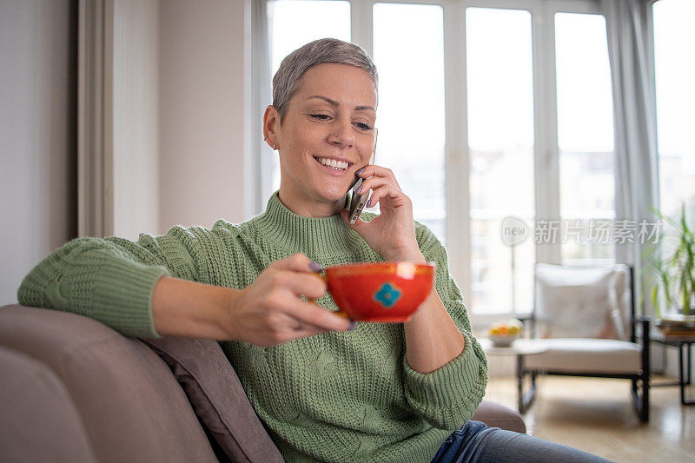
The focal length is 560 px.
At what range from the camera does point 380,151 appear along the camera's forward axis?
5.05 m

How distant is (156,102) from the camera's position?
378cm

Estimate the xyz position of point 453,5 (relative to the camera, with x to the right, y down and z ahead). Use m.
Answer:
(0.95, -2.04, 5.09)

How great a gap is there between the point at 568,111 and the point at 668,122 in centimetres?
83

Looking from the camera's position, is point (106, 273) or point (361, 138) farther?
point (361, 138)

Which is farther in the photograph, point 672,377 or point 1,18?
point 672,377

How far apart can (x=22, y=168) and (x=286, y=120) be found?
831 mm

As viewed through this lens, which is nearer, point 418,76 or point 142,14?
point 142,14

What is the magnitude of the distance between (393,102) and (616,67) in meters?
2.01

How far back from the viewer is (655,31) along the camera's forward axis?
16.5 feet

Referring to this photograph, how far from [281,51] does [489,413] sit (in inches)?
163

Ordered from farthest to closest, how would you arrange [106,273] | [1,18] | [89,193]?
[89,193] → [1,18] → [106,273]

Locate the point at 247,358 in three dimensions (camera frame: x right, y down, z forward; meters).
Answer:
(-0.21, 0.26, 1.16)

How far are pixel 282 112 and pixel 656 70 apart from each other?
4.82 metres

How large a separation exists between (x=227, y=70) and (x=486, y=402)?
9.98 feet

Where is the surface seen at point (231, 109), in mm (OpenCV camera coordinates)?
(-803, -842, 3904)

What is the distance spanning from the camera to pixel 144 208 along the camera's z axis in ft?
11.1

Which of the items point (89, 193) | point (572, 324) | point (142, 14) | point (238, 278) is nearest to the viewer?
point (238, 278)

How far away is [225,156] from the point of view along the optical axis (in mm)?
3910

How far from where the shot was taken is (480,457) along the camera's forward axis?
1.20m

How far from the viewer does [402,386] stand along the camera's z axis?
1216 mm

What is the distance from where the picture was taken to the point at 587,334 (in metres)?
4.16

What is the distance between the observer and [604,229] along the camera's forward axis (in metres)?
5.07
